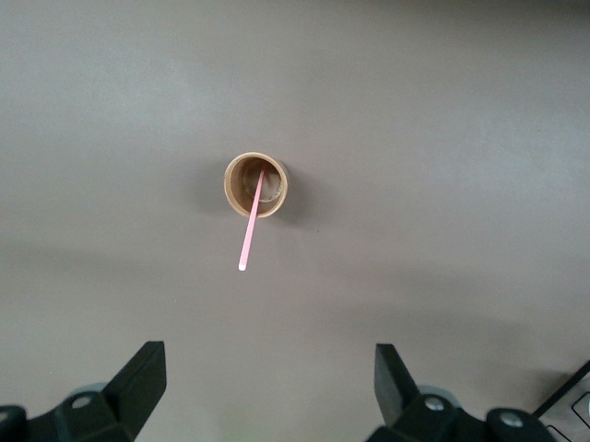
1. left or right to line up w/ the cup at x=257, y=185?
Left.
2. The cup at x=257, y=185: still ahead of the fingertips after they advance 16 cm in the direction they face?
Yes.
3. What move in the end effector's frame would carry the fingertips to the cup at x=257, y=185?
Left by 4.3 cm, up by 7.2 cm, forward by 36.0 cm.
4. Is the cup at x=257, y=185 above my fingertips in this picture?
Yes.
